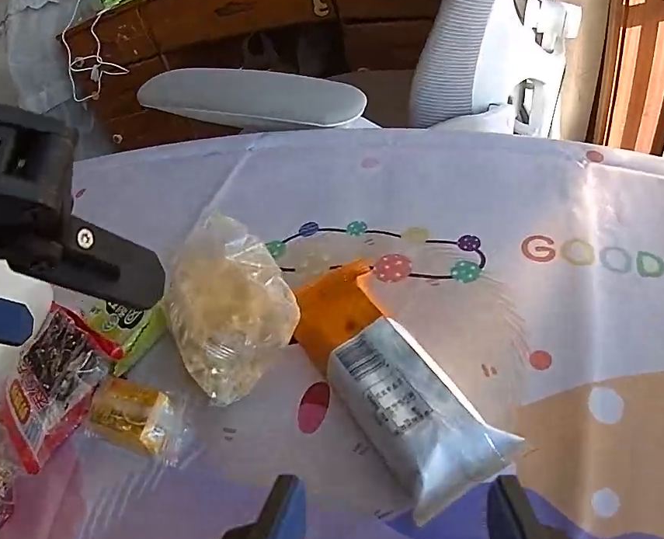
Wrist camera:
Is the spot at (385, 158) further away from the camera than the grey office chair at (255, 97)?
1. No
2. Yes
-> 1.
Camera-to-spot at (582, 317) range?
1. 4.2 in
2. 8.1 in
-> 2.
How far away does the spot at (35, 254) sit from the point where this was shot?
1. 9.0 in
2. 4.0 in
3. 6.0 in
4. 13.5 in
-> 2.
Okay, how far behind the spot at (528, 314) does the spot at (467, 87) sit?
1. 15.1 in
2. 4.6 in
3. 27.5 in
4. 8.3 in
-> 4.
